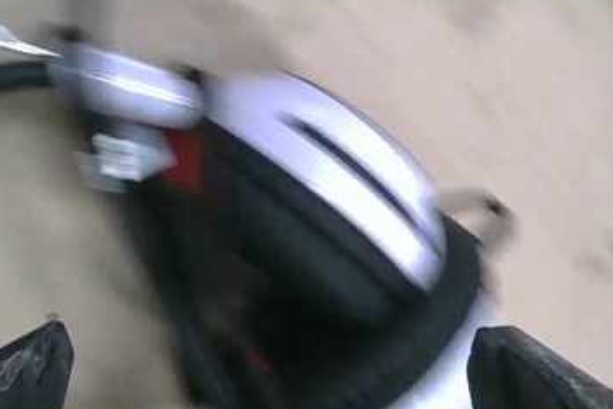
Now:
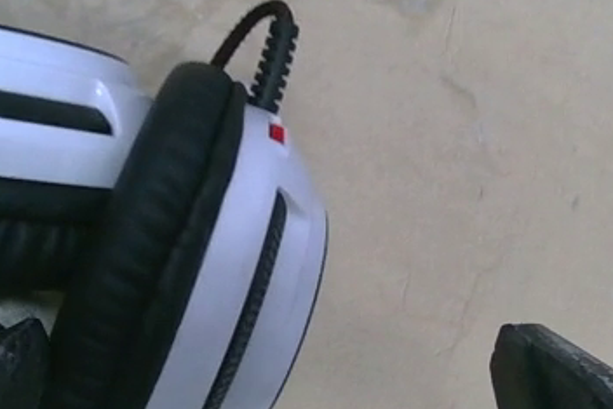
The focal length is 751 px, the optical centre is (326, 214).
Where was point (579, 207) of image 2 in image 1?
[538, 217]
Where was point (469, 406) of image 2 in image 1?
hidden
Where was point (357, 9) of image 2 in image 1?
[434, 22]
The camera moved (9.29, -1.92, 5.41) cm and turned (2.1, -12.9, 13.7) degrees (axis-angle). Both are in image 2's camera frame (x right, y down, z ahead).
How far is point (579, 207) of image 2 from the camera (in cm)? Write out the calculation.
Same point in image 1: (538, 217)
Lens distortion: small
Corrected for the turn = (538, 217) rotated by (-2.1, 12.9, -13.7) degrees = (732, 169)
Parallax in x = 732 - 579 = 153 px
Pixels from centre = 732 - 326 = 406 px
Depth = (focal length * move right - pixels from centre * move ahead) / parallax = (751 * 9.29 - 406 * 5.41) / 153 = (6976.79 - 2196.46) / 153 = 4780.33 / 153 = 31.2 cm
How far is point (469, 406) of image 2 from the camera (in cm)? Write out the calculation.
Same point in image 1: hidden, so can't triangulate
Depth by eye: about 28.5 cm
